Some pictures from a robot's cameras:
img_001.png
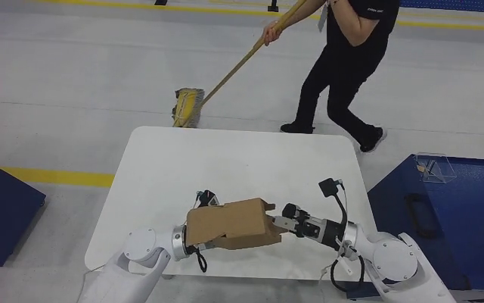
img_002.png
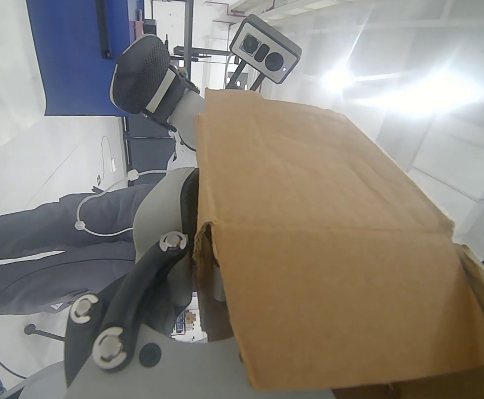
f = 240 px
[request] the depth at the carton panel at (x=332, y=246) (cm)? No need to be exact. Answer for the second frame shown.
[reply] 8 centimeters
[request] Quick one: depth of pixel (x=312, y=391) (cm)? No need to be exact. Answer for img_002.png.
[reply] 6 centimeters
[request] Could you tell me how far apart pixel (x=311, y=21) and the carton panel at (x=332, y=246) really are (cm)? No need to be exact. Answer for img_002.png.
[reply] 749 centimeters
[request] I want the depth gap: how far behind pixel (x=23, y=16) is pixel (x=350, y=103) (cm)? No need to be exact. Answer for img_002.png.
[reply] 513 centimeters
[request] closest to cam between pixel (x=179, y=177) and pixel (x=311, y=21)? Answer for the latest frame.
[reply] pixel (x=179, y=177)
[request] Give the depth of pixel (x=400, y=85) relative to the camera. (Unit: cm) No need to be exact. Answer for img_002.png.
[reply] 458 centimeters
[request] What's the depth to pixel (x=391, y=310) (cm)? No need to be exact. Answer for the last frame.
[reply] 7 centimeters
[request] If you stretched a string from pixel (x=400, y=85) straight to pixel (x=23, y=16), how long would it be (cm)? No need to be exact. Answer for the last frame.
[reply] 566 centimeters
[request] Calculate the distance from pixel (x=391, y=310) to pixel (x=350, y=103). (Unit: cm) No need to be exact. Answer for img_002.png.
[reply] 626 centimeters
